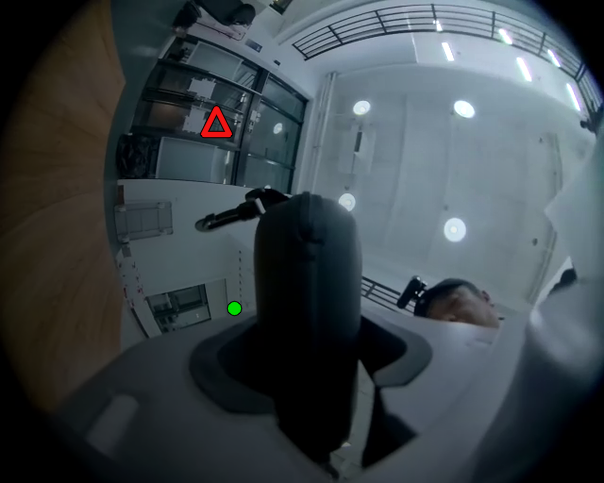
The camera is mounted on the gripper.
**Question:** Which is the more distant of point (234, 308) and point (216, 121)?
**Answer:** point (234, 308)

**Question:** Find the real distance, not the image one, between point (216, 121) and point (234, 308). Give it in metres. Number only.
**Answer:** 4.68

